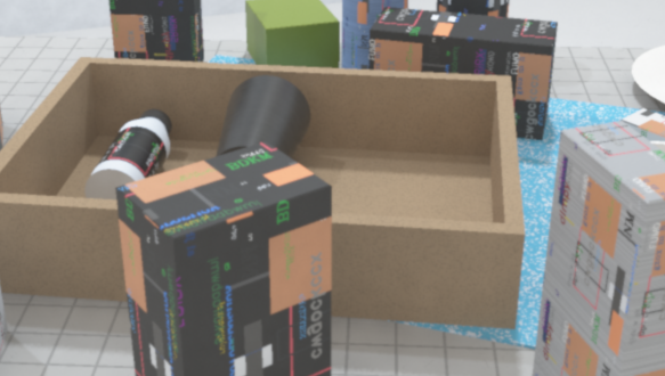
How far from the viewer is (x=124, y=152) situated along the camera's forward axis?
0.839m

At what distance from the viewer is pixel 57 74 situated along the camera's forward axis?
3.629 ft

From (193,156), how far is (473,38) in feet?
0.883

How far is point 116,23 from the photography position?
1.084 meters

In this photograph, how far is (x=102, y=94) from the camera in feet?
3.106

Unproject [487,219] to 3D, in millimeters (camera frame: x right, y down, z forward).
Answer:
(122, 25, 840)

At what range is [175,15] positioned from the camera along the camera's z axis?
3.528 ft

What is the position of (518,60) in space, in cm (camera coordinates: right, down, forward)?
(16.4, -11.2, 93.8)

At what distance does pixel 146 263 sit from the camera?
1.808 feet

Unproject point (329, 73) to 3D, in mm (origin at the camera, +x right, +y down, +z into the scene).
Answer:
(-3, -99, 913)

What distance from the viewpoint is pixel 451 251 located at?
2.281 ft

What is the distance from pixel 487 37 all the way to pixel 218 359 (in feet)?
1.588

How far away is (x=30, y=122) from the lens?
0.826 meters

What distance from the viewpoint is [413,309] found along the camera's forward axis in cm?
72.1
